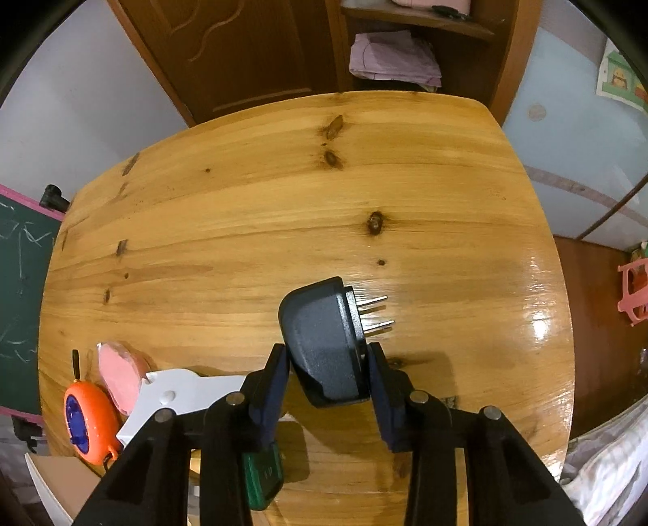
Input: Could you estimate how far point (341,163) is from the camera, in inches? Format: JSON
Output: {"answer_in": 6}
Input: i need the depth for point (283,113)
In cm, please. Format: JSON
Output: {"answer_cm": 19}
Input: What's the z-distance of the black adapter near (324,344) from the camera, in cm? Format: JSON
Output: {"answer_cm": 11}
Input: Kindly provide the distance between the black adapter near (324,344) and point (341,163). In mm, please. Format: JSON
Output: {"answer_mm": 128}
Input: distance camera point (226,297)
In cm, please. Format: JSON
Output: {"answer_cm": 15}
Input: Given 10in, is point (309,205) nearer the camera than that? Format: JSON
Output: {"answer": true}
